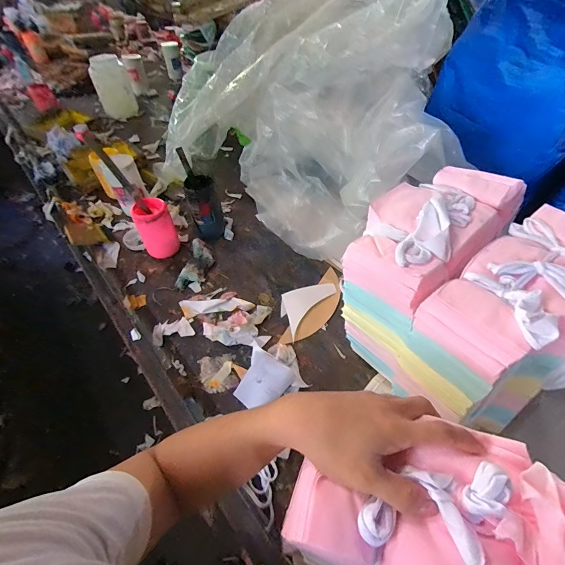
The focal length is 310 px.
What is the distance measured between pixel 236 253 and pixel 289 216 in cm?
19.2

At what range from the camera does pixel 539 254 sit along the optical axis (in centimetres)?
42.1

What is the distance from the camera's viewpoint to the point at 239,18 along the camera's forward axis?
1.20 metres

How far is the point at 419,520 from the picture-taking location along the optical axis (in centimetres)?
24.1

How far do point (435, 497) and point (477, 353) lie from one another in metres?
0.19

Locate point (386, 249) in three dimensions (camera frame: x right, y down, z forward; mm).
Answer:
(152, -48, 459)

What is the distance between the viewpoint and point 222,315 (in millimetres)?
759

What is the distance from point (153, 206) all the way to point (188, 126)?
0.40 meters

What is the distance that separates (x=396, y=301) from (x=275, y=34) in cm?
112.9

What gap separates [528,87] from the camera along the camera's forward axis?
68.4cm

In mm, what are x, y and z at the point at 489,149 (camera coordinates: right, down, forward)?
(519, -334, 786)

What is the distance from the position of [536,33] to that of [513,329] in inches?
26.64

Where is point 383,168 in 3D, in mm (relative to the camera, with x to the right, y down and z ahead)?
(202, -229, 628)

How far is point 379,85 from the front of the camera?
88.3 centimetres

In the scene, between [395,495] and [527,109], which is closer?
[395,495]

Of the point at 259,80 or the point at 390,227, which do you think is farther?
the point at 259,80

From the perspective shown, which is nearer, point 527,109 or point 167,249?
point 527,109

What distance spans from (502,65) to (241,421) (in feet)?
2.97

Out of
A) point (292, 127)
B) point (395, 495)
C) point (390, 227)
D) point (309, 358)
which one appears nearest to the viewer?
point (395, 495)

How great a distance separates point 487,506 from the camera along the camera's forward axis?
0.22 meters

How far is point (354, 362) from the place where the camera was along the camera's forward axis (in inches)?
26.59

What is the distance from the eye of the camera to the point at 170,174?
1166 mm

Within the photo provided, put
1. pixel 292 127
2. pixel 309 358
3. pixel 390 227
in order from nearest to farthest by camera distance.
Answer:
pixel 390 227
pixel 309 358
pixel 292 127
